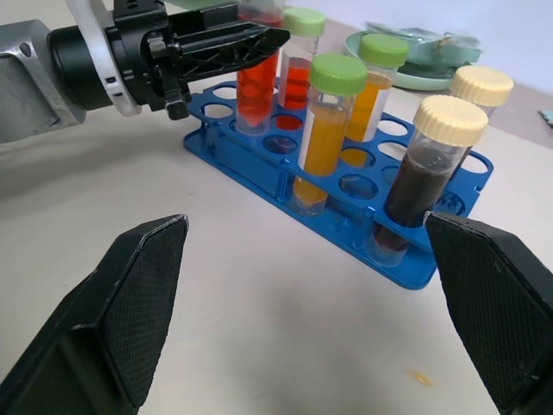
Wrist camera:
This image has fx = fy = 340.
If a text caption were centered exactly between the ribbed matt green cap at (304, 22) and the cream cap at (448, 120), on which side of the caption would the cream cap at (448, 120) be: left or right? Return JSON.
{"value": "right"}
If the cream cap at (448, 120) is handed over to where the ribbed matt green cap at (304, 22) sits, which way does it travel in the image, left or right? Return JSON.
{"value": "left"}
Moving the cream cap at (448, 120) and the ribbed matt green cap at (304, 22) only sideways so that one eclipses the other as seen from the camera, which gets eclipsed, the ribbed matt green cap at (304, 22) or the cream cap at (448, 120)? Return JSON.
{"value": "the ribbed matt green cap"}
